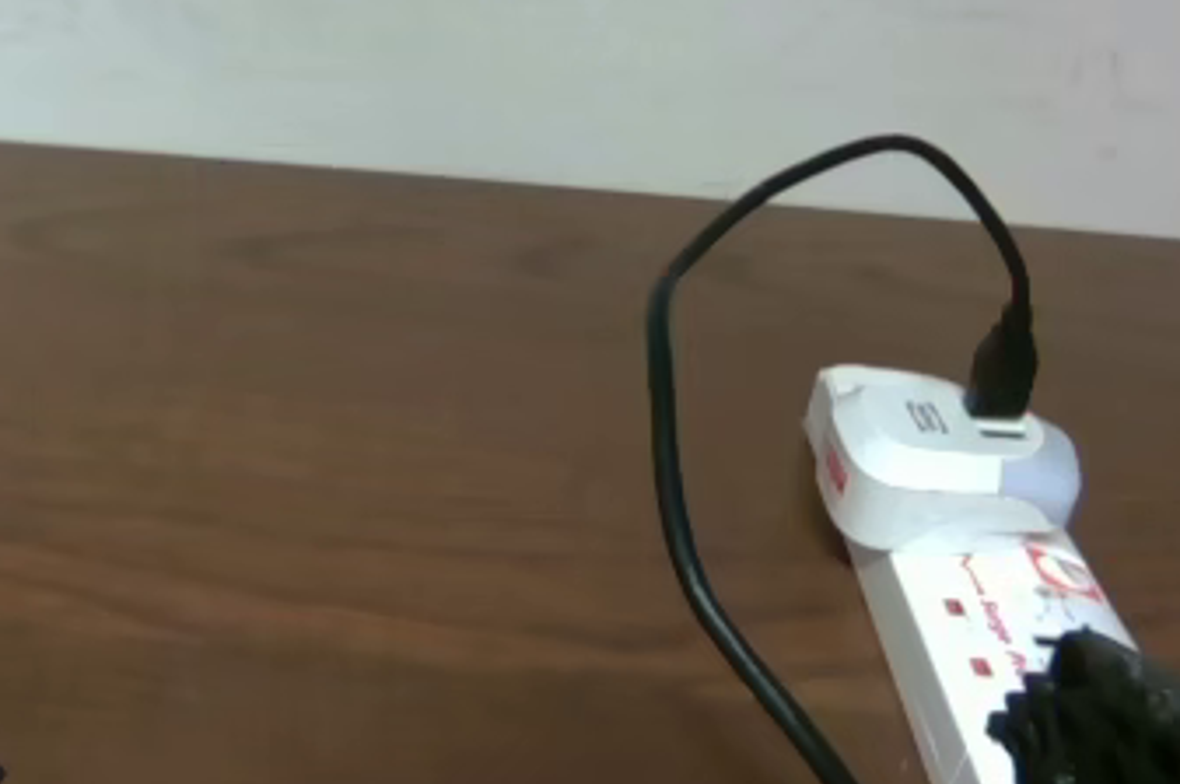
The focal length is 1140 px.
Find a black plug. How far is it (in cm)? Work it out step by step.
Position in the image: (999, 383)
Opposite edges: (994, 417), (1017, 301)
Span in the image = sqrt((1017 - 994)^2 + (417 - 301)^2) = 118 px
Physical span: about 3.5 cm
Distance = focal length * physical span / span in the image = 1140 * 3.5 / 118 = 33.8 cm
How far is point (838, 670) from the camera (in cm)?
32.3
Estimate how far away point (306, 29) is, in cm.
57.7
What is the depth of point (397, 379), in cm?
44.2
